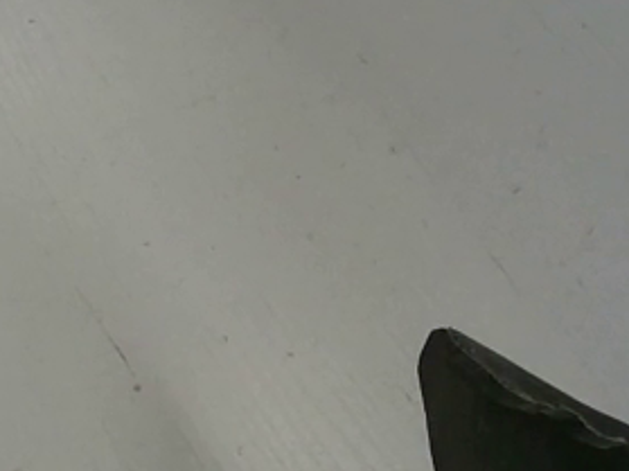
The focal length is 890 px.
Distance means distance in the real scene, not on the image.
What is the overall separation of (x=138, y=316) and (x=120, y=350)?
1.4 cm

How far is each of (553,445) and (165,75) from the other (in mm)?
267

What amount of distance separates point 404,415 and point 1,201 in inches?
6.43

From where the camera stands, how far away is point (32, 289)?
11.95 inches

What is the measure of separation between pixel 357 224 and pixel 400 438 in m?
0.08

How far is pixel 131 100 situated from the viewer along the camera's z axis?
336 mm

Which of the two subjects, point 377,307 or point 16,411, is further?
point 377,307

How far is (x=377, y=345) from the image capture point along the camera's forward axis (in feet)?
1.03

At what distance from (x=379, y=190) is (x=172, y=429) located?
0.12 metres

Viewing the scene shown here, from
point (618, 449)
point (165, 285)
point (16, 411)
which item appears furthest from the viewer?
point (165, 285)

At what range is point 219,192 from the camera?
32.7 centimetres

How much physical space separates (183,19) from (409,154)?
0.342ft

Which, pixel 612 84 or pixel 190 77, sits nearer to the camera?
pixel 190 77

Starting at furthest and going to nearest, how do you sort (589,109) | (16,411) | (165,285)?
(589,109) → (165,285) → (16,411)

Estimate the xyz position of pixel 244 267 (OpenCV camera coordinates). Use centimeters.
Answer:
(-2.6, 1.1, 31.8)

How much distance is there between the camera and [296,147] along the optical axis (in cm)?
33.8

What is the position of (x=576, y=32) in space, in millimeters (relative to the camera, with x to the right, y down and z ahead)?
(104, -82, 373)

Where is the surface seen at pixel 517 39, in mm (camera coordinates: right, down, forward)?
(80, -79, 368)

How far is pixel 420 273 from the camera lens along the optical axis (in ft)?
1.07

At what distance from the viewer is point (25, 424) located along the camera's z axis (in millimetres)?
287

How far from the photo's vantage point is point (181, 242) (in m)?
0.32

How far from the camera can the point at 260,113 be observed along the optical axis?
13.42 inches

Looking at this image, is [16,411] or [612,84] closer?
[16,411]
